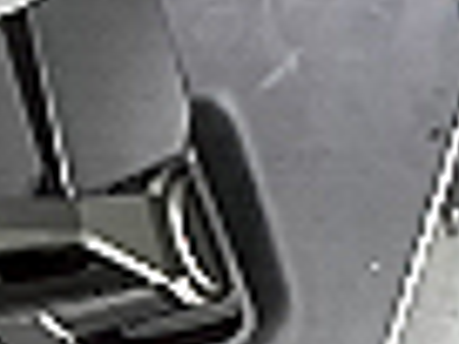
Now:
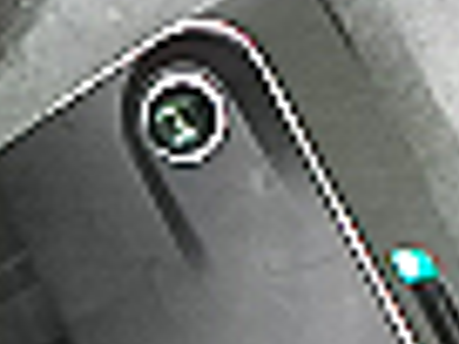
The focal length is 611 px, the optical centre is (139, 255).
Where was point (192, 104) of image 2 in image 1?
out of view
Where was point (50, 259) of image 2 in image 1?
out of view
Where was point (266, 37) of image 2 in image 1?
out of view
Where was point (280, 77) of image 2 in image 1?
out of view
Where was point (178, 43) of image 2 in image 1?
out of view
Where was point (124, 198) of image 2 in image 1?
out of view
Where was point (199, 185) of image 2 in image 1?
out of view
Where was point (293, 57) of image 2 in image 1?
out of view
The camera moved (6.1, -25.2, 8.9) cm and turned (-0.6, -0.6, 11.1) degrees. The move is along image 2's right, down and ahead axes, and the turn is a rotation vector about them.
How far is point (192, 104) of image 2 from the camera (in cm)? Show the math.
Same point in image 1: out of view, so can't triangulate
Estimated depth ≈ 35.2 cm
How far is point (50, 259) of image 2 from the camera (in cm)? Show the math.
Same point in image 1: out of view, so can't triangulate
Estimated depth ≈ 46.0 cm
